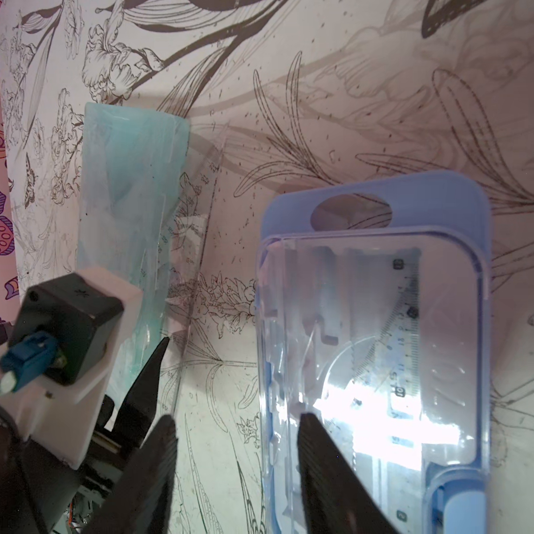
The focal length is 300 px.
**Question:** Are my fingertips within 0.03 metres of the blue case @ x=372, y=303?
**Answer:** Nope.

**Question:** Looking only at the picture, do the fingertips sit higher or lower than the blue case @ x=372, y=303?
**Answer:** Lower.

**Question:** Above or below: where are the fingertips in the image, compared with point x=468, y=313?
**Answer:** Below.

